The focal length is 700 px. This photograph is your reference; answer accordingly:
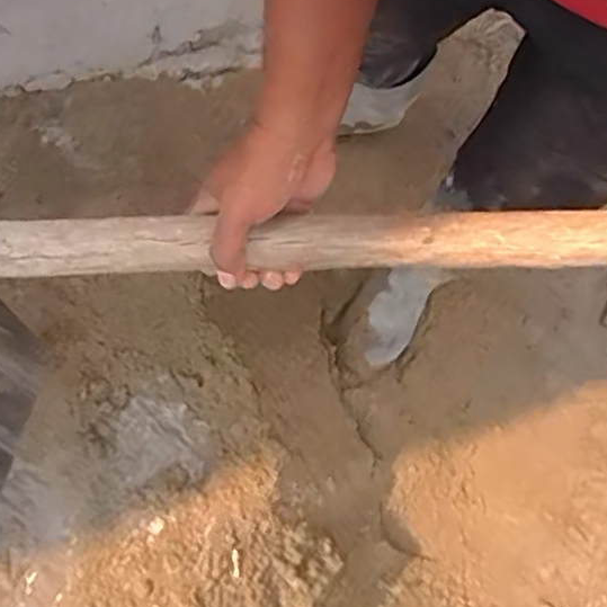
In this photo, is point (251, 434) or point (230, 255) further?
point (251, 434)

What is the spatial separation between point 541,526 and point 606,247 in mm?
802

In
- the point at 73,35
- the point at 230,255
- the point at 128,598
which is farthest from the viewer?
the point at 73,35

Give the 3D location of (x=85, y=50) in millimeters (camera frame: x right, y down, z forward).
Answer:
(-360, -416, 1066)

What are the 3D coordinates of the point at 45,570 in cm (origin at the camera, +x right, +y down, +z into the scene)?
(-30.9, 30.6, 87.1)

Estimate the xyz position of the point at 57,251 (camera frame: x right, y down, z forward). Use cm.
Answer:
(-18.6, -4.1, 51.2)

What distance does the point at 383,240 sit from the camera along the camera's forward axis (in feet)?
1.67

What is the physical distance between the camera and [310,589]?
915 mm

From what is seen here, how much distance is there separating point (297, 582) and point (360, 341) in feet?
1.22

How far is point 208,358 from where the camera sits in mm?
888

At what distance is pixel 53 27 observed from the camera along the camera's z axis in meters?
0.99

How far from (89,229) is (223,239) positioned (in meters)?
0.11

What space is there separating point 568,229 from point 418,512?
0.74 m

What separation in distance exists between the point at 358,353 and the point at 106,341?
0.41m

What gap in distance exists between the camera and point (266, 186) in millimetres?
474

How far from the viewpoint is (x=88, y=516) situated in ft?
2.91

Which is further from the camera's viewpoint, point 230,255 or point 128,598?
point 128,598

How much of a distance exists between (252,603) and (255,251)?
0.51 m

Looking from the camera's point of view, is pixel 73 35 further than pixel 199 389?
Yes

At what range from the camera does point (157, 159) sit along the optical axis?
1210mm

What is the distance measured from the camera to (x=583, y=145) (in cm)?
62.3

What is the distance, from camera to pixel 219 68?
124.8 centimetres

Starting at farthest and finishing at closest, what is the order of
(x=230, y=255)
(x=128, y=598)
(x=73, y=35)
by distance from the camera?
(x=73, y=35), (x=128, y=598), (x=230, y=255)
